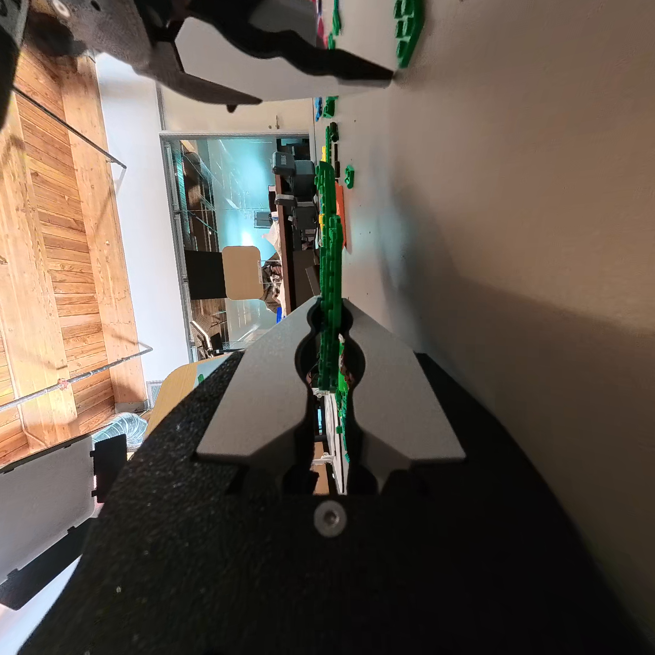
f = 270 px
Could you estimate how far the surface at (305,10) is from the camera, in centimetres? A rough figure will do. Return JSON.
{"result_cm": 14}
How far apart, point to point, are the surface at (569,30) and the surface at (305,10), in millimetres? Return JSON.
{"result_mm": 152}
